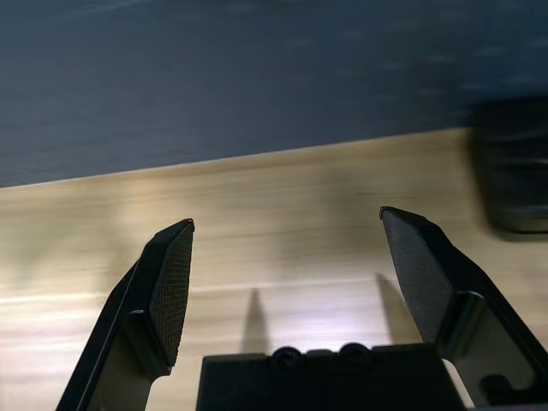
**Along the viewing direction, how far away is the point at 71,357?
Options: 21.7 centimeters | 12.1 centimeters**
21.7 centimeters

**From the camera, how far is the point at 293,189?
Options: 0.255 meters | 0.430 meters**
0.255 meters

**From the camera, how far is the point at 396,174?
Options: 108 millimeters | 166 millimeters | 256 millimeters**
256 millimeters

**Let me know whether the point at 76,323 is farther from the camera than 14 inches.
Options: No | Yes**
No

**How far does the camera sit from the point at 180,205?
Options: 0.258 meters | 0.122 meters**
0.258 meters

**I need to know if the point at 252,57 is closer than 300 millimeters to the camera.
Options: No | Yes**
Yes

